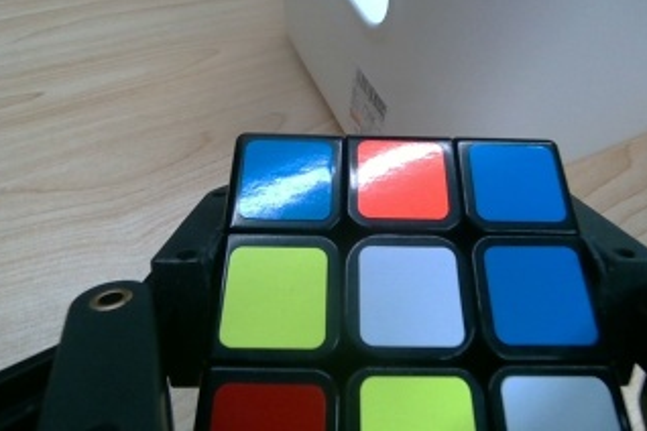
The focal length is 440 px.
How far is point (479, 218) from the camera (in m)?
0.078
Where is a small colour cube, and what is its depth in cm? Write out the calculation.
Location: (287, 165)
Edges: (235, 180), (339, 183)
Size in the image = √((339 − 235)² + (183 − 180)²) = 104 px
Actual size ≈ 1.9 cm
Depth = focal length × actual size ÷ size in the image = 440 × 1.9 ÷ 104 = 8.0 cm
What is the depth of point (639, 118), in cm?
22.9
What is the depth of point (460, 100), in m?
0.149
